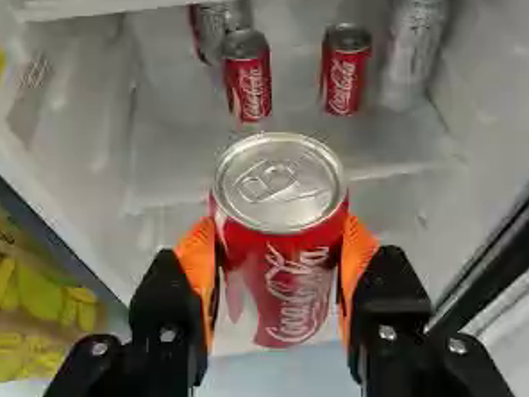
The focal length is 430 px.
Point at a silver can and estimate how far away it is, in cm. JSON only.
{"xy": [419, 20], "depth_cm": 43.7}
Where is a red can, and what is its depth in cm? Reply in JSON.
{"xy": [279, 197], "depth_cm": 16.6}
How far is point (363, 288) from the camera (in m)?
0.145
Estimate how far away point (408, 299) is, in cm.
13.8
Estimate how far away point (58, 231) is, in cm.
34.8
